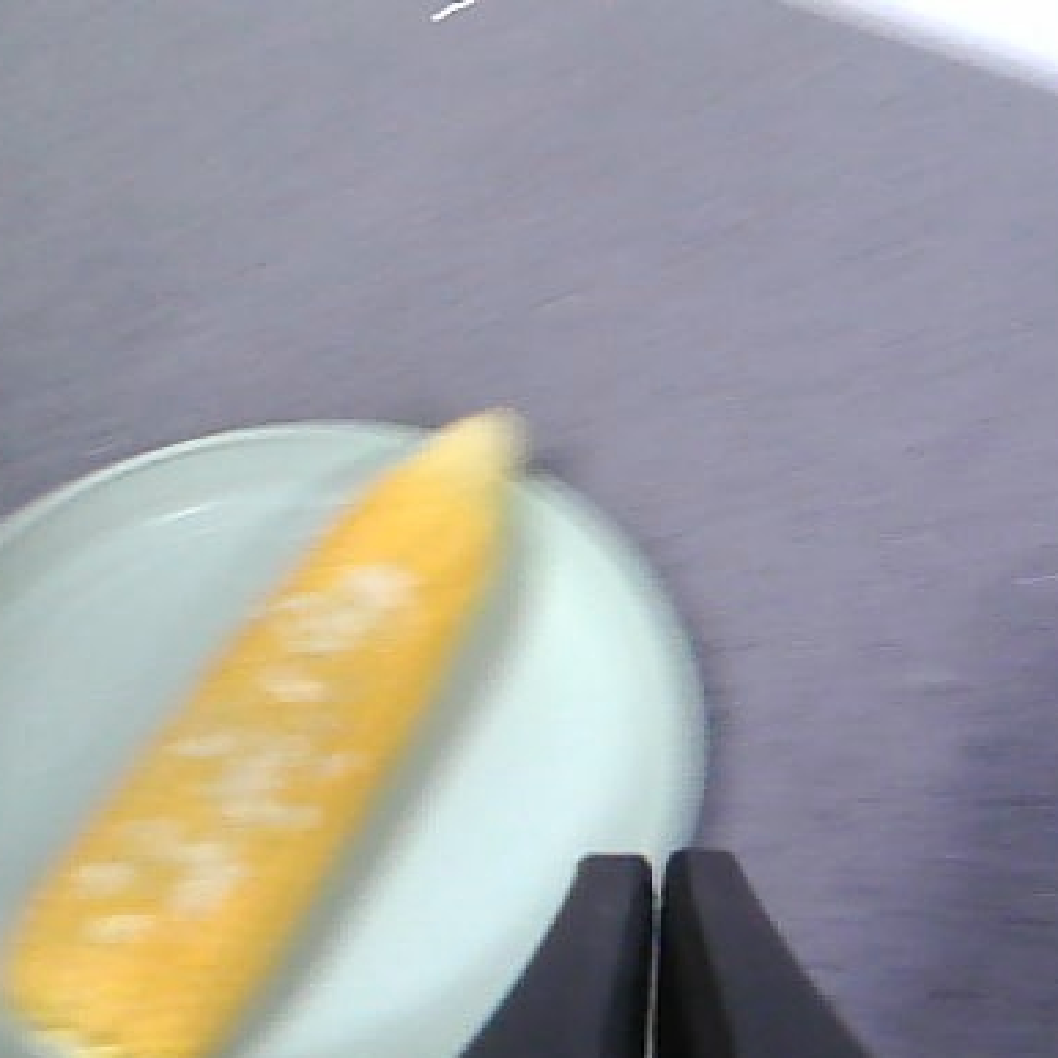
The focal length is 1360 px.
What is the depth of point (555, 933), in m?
0.10
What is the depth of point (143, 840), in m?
0.27
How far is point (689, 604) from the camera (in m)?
0.38
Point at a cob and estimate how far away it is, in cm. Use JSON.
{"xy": [141, 957], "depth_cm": 25.9}
